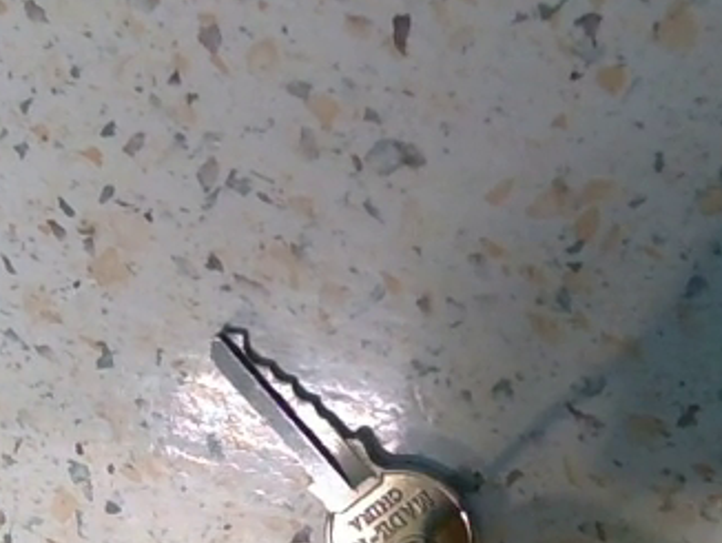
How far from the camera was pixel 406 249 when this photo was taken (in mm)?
91

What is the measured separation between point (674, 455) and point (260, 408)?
47 millimetres

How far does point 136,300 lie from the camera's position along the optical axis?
103 mm

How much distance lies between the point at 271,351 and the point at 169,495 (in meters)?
0.026

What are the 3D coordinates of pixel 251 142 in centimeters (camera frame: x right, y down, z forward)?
(-1.1, -1.3, 9.3)

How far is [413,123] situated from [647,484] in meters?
0.045

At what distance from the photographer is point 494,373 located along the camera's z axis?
91mm

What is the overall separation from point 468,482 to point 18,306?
0.058 m

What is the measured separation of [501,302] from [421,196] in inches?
0.54

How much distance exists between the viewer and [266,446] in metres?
0.103

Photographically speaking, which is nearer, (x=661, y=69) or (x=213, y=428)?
(x=661, y=69)

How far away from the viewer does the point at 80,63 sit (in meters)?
0.096

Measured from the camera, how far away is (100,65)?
0.096 meters

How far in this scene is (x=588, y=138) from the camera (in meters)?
0.082

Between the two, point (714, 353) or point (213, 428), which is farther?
point (213, 428)

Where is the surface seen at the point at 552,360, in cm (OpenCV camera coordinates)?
(2.0, 0.9, 8.9)

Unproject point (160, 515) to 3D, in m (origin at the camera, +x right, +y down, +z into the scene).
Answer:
(-0.025, 0.031, 0.111)

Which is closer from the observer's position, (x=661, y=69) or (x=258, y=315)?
(x=661, y=69)

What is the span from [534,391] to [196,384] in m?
0.040

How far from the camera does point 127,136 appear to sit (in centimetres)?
9.7

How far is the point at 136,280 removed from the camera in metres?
0.102
